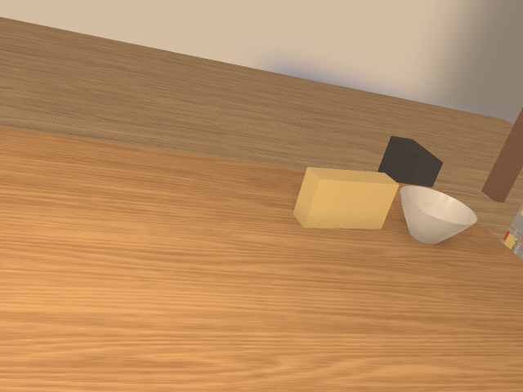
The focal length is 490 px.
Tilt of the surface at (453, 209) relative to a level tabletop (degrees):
60
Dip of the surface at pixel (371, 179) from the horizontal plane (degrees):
2
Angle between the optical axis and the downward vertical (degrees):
65
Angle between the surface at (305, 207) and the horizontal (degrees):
90
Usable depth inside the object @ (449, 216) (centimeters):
7.6
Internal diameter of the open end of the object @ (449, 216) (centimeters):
15.9
